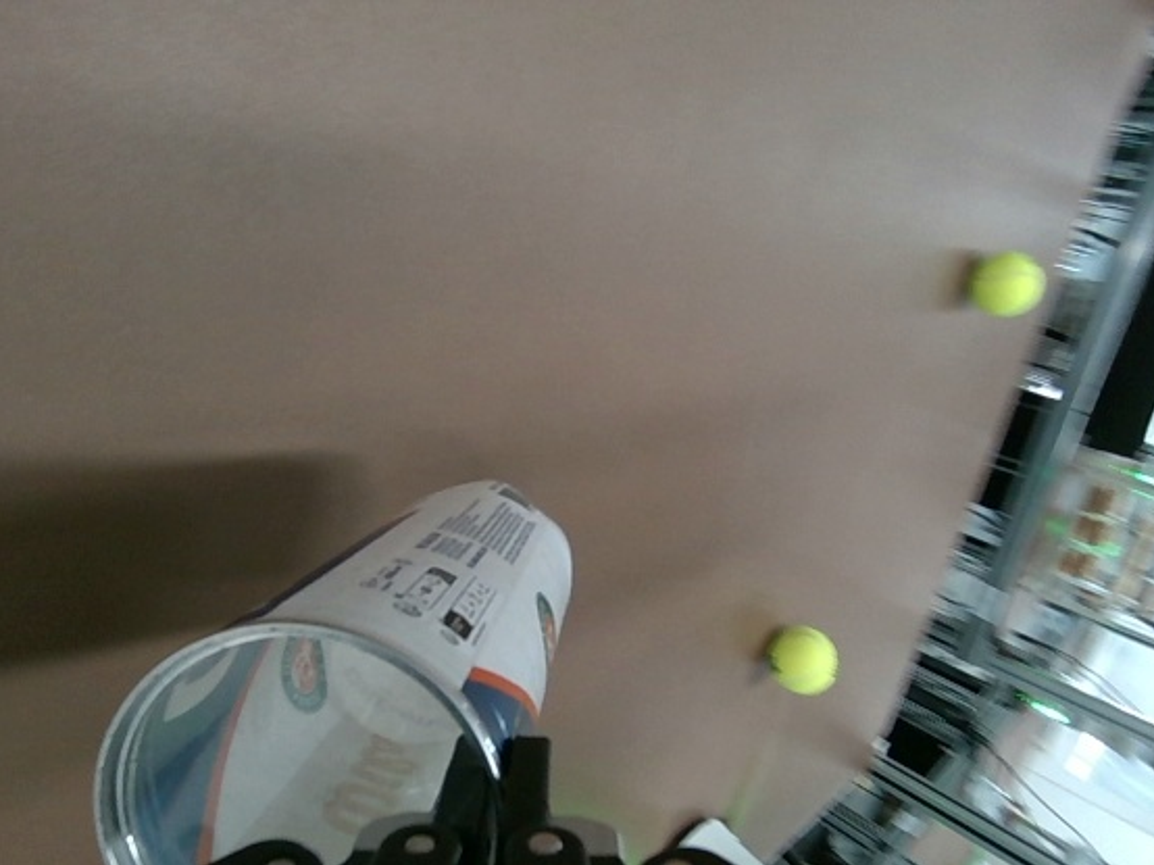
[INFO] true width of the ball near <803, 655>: 2.7 inches
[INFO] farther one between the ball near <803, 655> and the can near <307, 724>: the ball
